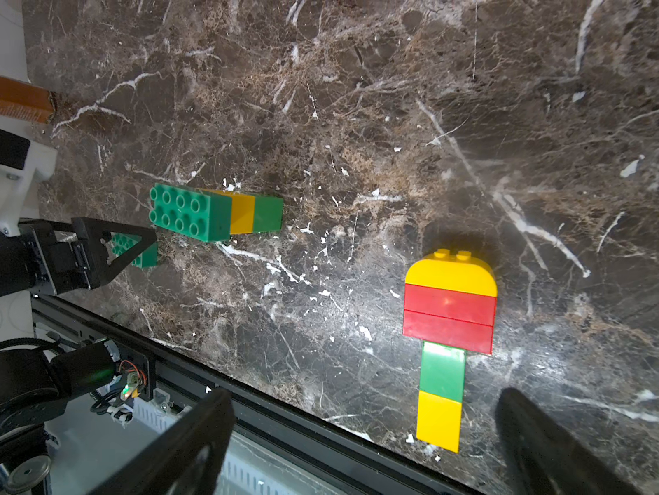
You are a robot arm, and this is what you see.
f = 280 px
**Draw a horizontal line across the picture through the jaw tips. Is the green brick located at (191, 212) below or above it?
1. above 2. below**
1

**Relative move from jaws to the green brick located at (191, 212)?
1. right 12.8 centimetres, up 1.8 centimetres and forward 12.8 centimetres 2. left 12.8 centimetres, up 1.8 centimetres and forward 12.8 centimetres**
2

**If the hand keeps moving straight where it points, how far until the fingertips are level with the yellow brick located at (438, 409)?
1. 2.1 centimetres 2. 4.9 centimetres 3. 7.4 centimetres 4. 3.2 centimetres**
3

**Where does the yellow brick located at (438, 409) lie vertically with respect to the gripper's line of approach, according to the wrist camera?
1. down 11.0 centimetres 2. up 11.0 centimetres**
1

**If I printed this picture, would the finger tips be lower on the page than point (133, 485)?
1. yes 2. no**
2

